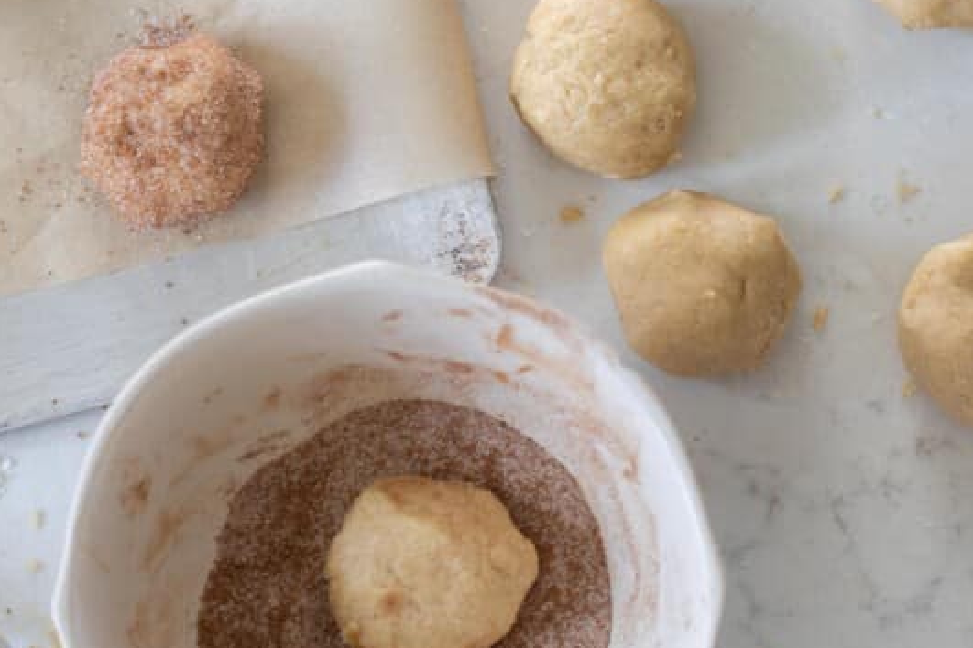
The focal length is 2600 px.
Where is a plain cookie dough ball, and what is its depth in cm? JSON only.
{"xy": [427, 575], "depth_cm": 49.5}
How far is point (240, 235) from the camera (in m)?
0.532
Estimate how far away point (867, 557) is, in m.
0.534
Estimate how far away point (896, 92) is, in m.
0.539
